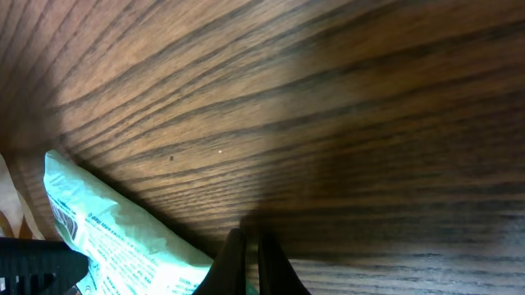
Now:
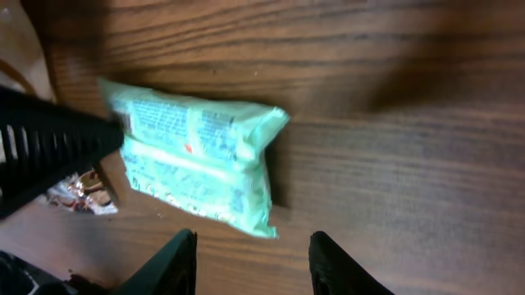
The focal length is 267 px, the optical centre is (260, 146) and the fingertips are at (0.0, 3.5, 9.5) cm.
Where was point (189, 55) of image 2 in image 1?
[140, 143]
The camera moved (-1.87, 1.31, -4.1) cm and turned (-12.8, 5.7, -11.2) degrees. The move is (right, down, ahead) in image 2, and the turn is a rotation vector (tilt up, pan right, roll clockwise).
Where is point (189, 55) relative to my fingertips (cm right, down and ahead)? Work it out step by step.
In image 1: (140, 143)
Lens distortion: small
Without the rotation = (140, 143) rotated by (12.8, -5.7, 11.2) degrees = (110, 52)
Disparity in x = 110 - 189 = -79 px
Pixels from centre = 110 - 260 = -150 px
Depth = (focal length * move right - pixels from centre * move ahead) / disparity = (267 * (-1.87) - (-150) * (-4.1)) / (-79) = (-499.29 - 615) / (-79) = -1114.29 / (-79) = 14.1 cm
Right of the camera = (x - centre x) * depth / focal length = (189 - 260) * 14.1 / 267 = -3.7 cm
Down from the camera = (y - centre y) * depth / focal length = (55 - 146) * 14.1 / 267 = -4.8 cm
From the fingertips = (right, down, depth) - fingertips = (-3.7, -4.8, 14.1) - (0.0, 3.5, 9.5) = (-3.7, -8.3, 4.6) cm
Between the fingers? no
